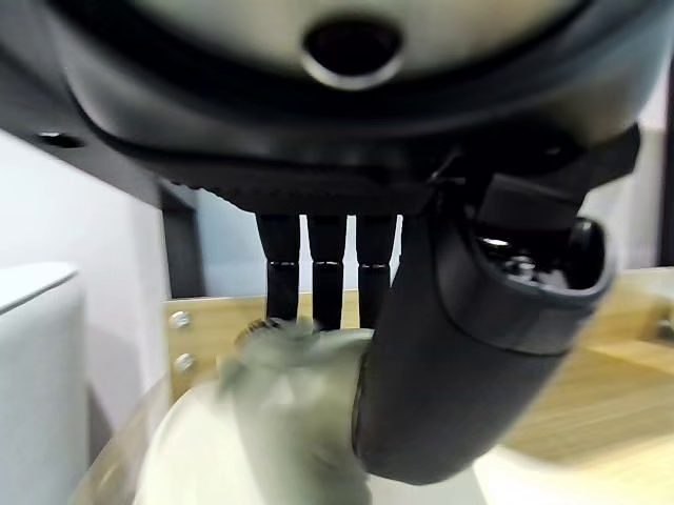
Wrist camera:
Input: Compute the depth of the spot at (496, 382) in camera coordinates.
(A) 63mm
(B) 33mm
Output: (A) 63mm
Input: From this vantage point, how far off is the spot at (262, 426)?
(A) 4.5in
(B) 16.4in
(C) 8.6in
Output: (A) 4.5in
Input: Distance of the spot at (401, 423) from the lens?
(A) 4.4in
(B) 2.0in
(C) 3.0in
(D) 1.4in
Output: (C) 3.0in
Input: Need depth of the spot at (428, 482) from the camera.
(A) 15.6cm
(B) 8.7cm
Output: (B) 8.7cm
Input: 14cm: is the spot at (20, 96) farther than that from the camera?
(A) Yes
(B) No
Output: (B) No
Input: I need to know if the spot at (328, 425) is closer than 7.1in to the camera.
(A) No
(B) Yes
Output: (B) Yes
